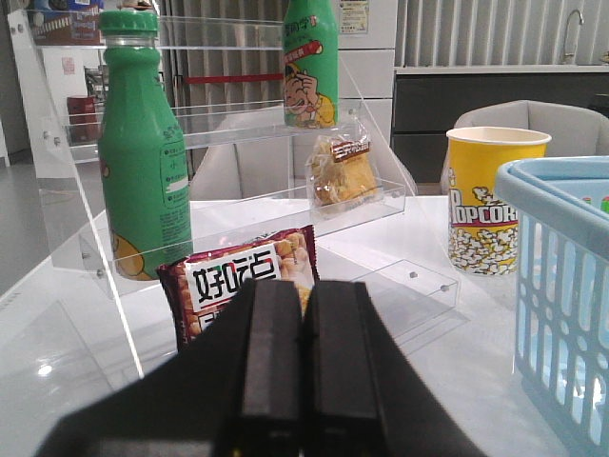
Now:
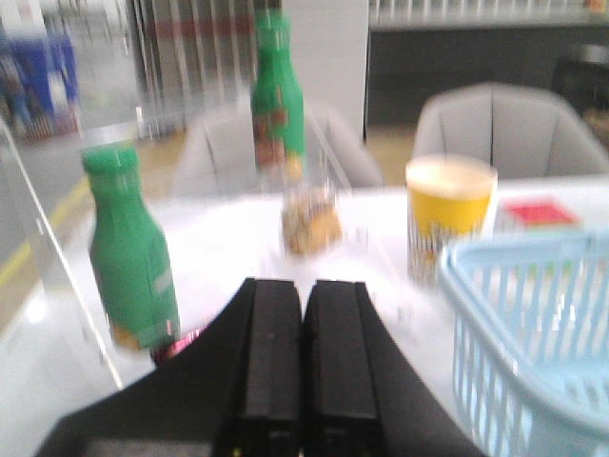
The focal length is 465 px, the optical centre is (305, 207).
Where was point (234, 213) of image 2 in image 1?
[257, 209]
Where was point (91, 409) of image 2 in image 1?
on the gripper
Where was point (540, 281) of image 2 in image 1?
out of view
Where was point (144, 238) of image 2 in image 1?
[159, 119]
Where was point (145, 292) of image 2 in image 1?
[156, 187]
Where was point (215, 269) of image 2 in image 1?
hidden
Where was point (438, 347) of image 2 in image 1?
[490, 319]
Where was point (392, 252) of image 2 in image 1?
[429, 241]
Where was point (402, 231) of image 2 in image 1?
[440, 226]
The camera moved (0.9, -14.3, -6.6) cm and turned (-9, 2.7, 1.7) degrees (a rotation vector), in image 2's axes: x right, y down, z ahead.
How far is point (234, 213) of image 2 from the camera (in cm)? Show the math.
Same point in image 1: (257, 209)
Lens distortion: small
Corrected for the turn = (257, 209) rotated by (9, -2.7, -1.7) degrees = (233, 137)
Disparity in y = 137 − 213 = -76 px
Pixels from centre = 137 − 207 = -70 px
Depth = (focal length × move down − pixels from centre × move ahead) ÷ disparity = (465 × (-14.3) − (-70) × (-6.6)) ÷ (-76) = (-6649.5 − 462) ÷ (-76) = -7111.5 ÷ (-76) = 93.6 cm
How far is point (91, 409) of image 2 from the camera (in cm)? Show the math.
Same point in image 1: it moves with the camera, so can't triangulate
Depth ≈ 6.5 cm
